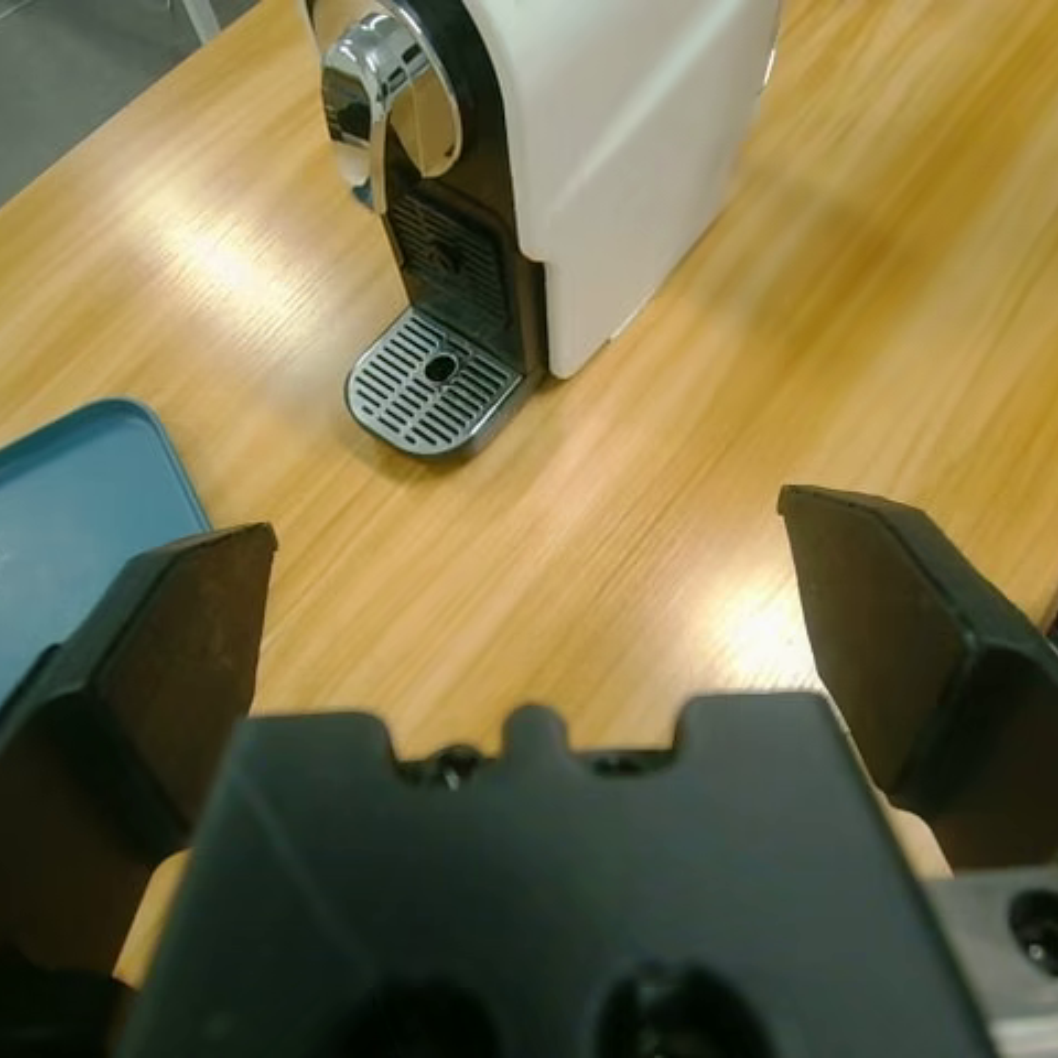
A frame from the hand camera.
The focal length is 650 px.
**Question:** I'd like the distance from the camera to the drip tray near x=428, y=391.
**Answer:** About 35.6 centimetres.

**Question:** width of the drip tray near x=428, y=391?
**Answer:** Probably around 8.7 centimetres.

